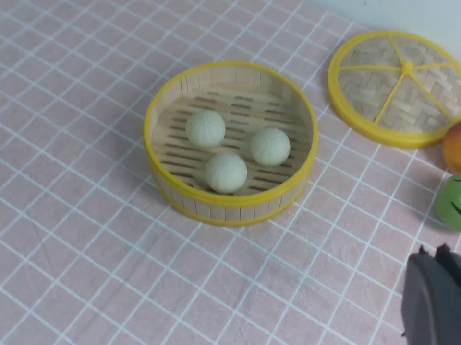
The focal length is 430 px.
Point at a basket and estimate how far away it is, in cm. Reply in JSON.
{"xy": [235, 87], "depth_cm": 62.9}
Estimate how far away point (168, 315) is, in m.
0.497
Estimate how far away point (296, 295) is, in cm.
51.3
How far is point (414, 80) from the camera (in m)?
0.645
